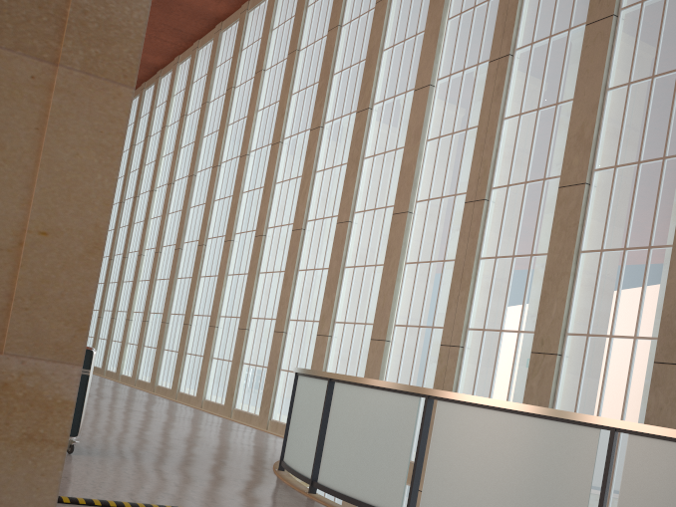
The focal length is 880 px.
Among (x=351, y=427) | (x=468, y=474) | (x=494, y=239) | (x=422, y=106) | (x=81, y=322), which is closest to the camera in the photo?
(x=81, y=322)

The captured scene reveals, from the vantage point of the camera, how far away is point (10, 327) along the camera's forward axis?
6154 mm

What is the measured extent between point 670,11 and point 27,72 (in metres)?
14.2

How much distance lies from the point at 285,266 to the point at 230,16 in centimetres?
1658

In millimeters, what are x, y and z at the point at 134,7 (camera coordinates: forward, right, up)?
(6686, -1486, 1784)

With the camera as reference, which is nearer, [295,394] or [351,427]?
[351,427]

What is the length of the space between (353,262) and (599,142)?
9.81m

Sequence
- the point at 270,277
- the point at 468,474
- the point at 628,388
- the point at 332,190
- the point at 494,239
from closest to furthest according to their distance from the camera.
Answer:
the point at 468,474, the point at 628,388, the point at 494,239, the point at 332,190, the point at 270,277

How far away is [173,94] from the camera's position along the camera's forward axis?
159ft

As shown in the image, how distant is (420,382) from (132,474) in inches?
449

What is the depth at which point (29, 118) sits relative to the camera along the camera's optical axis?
6325 mm

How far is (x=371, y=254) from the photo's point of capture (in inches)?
998

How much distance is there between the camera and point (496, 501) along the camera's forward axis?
934 cm

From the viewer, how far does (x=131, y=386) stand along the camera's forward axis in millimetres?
35050

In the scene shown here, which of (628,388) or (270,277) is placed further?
(270,277)

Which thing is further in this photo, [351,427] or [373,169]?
[373,169]

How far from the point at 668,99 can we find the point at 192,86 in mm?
32174

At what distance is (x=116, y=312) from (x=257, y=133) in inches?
726

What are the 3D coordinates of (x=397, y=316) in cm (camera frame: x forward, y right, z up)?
(2333, 157, -167)

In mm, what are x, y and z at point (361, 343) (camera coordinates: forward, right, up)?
(24707, 659, -2523)

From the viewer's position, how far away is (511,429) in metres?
9.41

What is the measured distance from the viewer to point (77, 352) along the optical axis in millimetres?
6350

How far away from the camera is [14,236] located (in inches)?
245
